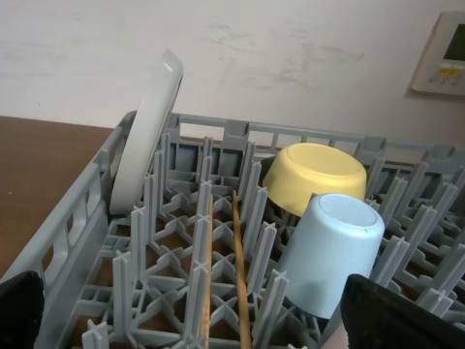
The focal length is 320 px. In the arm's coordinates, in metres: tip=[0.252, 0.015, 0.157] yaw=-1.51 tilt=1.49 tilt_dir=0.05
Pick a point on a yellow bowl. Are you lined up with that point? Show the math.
Yellow bowl: pixel (313, 169)
Spot straight below the gripper: below the image
Gap right in the image ≈ 0.136 m
Gap up in the image ≈ 0.229 m
Image right, in the arm's axes = (cos(yaw), sin(yaw)) = (cos(-1.51), sin(-1.51)) = (0.061, -0.998)
Image up, in the arm's axes = (-sin(yaw), cos(yaw)) = (0.998, 0.061)
Move = gap right * image right + gap up * image up = 0.136 * (0.061, -0.998) + 0.229 * (0.998, 0.061) = (0.237, -0.122) m
New position = tip + move = (0.252, 0.015) + (0.237, -0.122) = (0.489, -0.107) m
Distance to move = sqrt(0.237^2 + (-0.122)^2) = 0.267 m
Lined up (within 0.02 m)? 0.267 >= 0.02, so no
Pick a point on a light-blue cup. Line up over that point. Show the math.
Light-blue cup: pixel (330, 252)
Spot straight below the gripper: below the image
Gap right in the image ≈ 0.112 m
Gap up in the image ≈ 0.111 m
Image right, in the arm's axes = (cos(yaw), sin(yaw)) = (cos(-1.51), sin(-1.51)) = (0.061, -0.998)
Image up, in the arm's axes = (-sin(yaw), cos(yaw)) = (0.998, 0.061)
Move = gap right * image right + gap up * image up = 0.112 * (0.061, -0.998) + 0.111 * (0.998, 0.061) = (0.118, -0.105) m
New position = tip + move = (0.252, 0.015) + (0.118, -0.105) = (0.370, -0.090) m
Distance to move = sqrt(0.118^2 + (-0.105)^2) = 0.158 m
Lined up already (within 0.02 m)? 0.158 >= 0.02, so no
